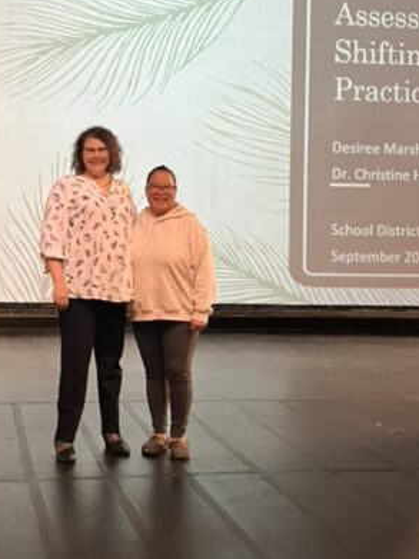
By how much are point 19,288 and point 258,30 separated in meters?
2.45

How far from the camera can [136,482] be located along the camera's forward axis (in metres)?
3.01

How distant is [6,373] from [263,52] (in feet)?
10.5

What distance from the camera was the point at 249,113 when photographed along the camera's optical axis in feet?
22.9

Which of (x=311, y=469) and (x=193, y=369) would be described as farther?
(x=193, y=369)

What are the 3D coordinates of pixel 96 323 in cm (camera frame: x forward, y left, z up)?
(325, 37, -14)

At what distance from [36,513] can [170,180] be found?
1.17 metres

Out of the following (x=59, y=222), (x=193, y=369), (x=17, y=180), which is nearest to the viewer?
(x=59, y=222)

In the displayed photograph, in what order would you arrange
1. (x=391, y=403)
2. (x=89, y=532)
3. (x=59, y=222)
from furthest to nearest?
(x=391, y=403) → (x=59, y=222) → (x=89, y=532)

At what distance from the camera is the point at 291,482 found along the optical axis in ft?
10.2

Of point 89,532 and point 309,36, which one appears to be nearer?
point 89,532

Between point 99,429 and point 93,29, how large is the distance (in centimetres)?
378

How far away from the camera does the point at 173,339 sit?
10.7 feet

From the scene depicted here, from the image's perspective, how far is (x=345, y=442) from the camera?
12.1 ft

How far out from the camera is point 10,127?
263 inches

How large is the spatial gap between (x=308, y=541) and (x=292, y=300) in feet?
15.3

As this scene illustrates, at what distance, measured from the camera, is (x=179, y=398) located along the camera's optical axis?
3320 millimetres

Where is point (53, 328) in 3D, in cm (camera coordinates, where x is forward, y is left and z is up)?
(705, 111, -34)

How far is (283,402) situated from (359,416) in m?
0.40

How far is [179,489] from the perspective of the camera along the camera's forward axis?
9.64 ft

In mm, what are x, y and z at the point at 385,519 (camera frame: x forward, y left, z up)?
(2717, -465, -638)

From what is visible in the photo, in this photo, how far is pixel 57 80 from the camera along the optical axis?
6.71 metres

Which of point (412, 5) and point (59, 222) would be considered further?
point (412, 5)
